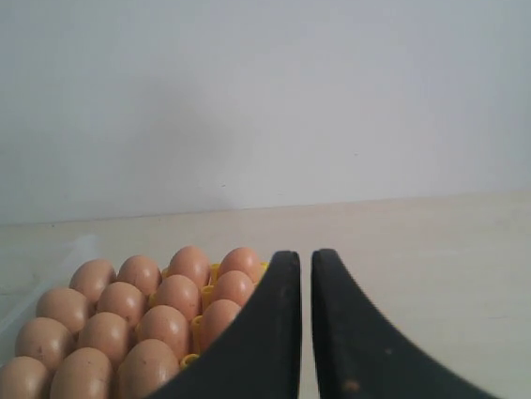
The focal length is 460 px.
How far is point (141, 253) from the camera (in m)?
0.622
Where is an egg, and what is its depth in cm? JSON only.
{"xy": [44, 340], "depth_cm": 36.7}
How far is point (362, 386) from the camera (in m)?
0.062
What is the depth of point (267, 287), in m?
0.095
